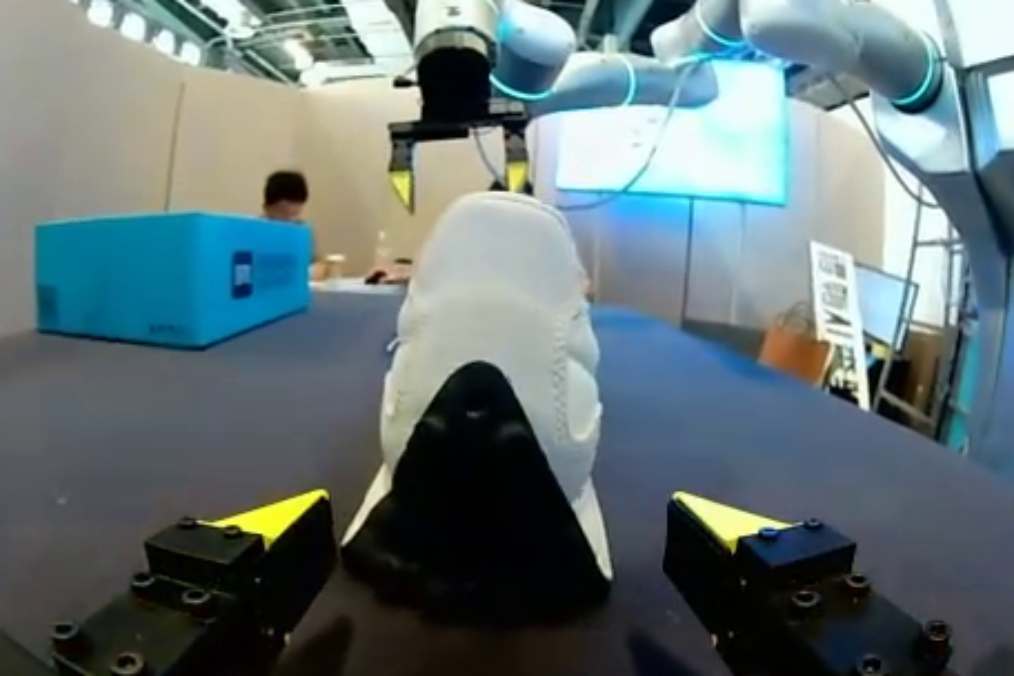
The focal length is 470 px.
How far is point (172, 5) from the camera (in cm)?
347.9
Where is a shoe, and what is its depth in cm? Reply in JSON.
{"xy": [479, 528], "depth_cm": 12.3}
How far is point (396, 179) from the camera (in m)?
0.41
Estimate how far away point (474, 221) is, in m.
0.13
